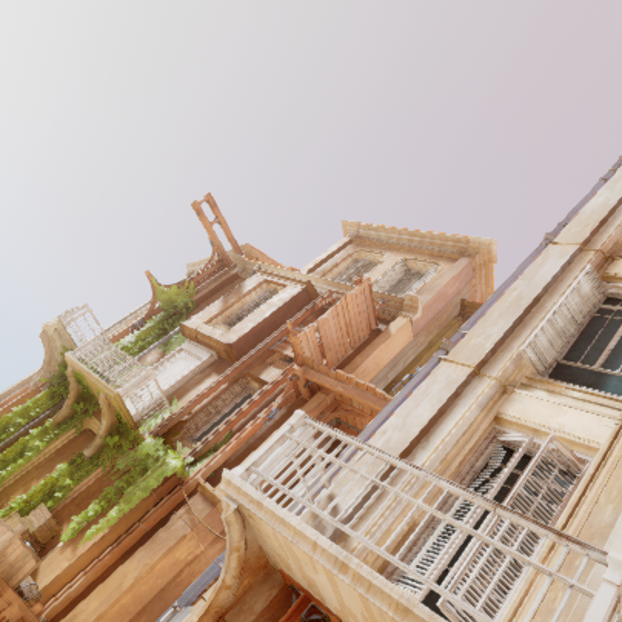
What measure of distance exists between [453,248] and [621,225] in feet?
27.0

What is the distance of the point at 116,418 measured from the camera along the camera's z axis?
13.1m

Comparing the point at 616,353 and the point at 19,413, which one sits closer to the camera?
the point at 616,353

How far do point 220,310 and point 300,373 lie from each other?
5709 millimetres

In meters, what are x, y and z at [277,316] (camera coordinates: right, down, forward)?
(-1.22, 0.21, 16.88)

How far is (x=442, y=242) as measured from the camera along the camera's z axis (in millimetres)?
18549

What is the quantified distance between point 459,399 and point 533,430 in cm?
96

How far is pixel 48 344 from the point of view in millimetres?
18438

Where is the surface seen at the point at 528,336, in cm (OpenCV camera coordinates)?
(326, 40, 804)

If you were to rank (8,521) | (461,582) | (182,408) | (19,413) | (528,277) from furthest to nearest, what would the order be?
(19,413)
(182,408)
(8,521)
(528,277)
(461,582)

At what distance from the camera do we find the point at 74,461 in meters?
12.7

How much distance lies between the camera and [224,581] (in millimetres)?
5001

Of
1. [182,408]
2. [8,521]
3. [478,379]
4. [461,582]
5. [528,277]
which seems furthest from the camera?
[182,408]

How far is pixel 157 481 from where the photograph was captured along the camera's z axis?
1136cm

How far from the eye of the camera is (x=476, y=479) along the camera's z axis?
20.9 ft

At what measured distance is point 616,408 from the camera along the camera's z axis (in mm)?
6777

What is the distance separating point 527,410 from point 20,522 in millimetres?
11002

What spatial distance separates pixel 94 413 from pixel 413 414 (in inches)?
435

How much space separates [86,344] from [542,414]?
13.0 metres

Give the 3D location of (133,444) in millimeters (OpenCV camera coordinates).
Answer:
(-4924, 3685, 12986)

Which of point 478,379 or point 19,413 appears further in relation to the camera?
point 19,413

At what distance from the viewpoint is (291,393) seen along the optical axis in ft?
44.5

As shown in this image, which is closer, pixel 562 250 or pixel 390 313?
pixel 562 250
